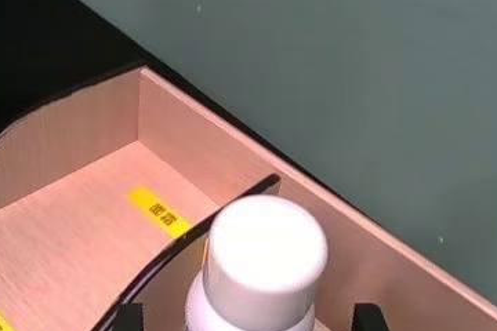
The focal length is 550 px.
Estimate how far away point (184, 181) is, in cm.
32.5
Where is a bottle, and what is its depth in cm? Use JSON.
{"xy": [251, 294], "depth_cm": 15.1}
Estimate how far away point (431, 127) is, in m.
0.38
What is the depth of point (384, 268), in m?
0.24
